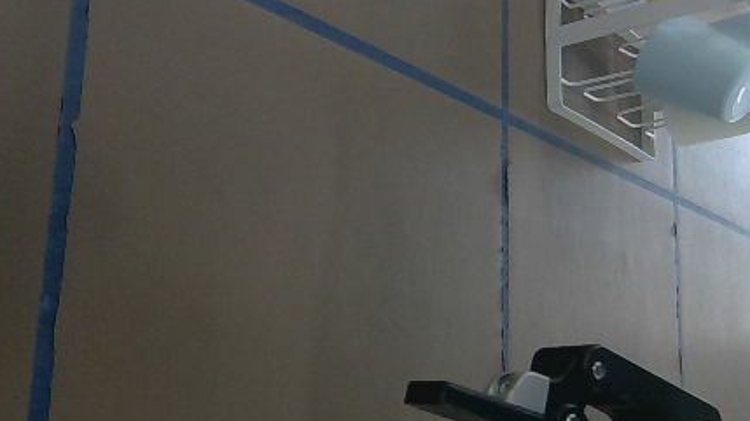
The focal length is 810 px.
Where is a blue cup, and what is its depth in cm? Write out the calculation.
Location: (693, 67)
Edge pixels: (687, 107), (716, 32)
Size in the image = √((716 - 687)² + (107 - 32)²) = 80 px
True size ≈ 6.6 cm
Depth = focal length × true size / size in the image = 810 × 6.6 / 80 = 66.8 cm
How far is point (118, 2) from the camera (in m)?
0.392
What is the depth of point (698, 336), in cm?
98.5
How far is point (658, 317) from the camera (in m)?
0.887
